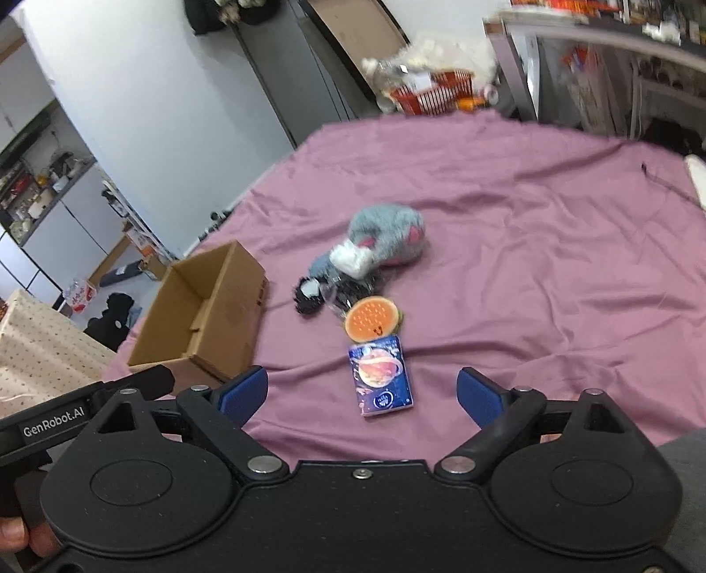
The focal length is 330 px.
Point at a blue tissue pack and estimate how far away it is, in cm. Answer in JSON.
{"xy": [382, 381], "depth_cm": 30.2}
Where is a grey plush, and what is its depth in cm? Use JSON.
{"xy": [388, 236], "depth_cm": 37.1}
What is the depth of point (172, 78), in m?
1.120
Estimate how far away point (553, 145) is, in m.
0.472
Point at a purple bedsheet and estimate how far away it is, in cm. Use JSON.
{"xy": [530, 265], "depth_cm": 34.8}
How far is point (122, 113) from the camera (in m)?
1.007
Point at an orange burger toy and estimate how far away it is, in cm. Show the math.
Position in the image: (373, 324)
Edge pixels: (344, 326), (399, 309)
Span in pixels = √((399 − 344)² + (326 − 309)²) = 58 px
Actual span ≈ 6.2 cm
Distance = focal length × actual span ÷ span in pixels = 330 × 6.2 ÷ 58 = 35.3 cm
